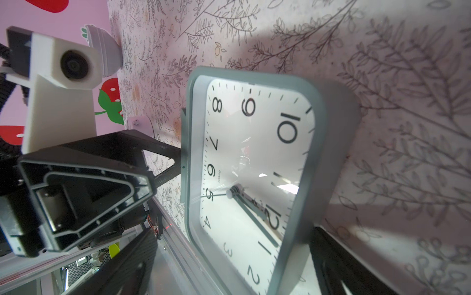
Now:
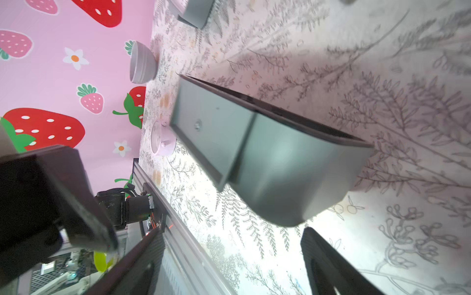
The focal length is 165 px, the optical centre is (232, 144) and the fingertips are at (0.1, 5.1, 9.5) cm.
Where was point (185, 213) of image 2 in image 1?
[177, 217]
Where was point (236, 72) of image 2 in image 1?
[197, 47]
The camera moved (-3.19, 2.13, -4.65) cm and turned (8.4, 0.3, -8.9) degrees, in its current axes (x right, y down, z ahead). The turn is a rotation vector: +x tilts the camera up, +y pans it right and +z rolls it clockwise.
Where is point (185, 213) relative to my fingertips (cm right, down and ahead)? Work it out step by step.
Match in image 1: (177, 217)
Lens distortion: small
With the camera's turn undone = (177, 217) rotated by (-8.4, -0.3, 8.9) degrees = (158, 238)
Disparity in x = 158 − 185 = -27 px
Pixels from centre = 158 − 232 = -74 px
Depth = (focal length × move right − pixels from centre × move ahead) ÷ disparity = (165 × (-3.19) − (-74) × (-4.65)) ÷ (-27) = (-526.35 − 344.1) ÷ (-27) = -870.45 ÷ (-27) = 32.2 cm
Right of the camera ≈ -9.2 cm
Down from the camera ≈ 12.5 cm
Offset = (right, down, depth) − fingertips = (-9.2, 12.5, 32.2) − (0.1, 5.1, 9.5) = (-9.3, 7.4, 22.7) cm
If I closed now, would that point be between the fingertips? no
